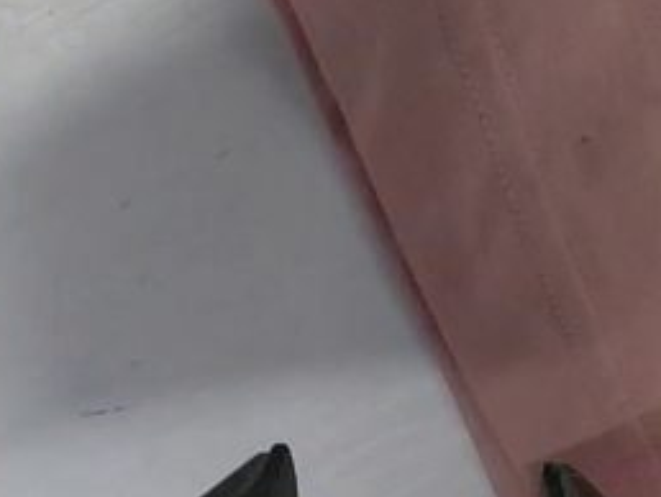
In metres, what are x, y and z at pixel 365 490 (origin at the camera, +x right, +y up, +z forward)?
(0.006, -0.045, 0.184)

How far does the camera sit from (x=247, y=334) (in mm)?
171

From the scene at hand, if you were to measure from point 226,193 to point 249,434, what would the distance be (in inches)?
1.75

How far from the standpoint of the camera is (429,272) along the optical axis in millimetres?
167

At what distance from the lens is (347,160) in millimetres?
161

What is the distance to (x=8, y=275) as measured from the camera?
0.164 meters

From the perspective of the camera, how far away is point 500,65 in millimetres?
155

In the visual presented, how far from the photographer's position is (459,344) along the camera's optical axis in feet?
0.565

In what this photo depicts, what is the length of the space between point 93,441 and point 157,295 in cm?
3.0

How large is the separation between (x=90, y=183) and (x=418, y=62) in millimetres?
53

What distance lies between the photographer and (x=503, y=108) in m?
0.158

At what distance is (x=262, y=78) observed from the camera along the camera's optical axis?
15.6 centimetres

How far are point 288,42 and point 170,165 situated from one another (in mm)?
26

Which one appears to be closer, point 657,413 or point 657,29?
point 657,29

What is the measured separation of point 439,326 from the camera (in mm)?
171

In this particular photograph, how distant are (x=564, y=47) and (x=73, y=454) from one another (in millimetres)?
107

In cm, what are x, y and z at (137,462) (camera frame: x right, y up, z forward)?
(-3.4, -3.8, 17.8)

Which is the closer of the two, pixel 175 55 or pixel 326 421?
pixel 175 55

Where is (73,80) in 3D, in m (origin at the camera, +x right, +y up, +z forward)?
(-0.037, 0.024, 0.154)

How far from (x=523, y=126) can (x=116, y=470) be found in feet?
0.301
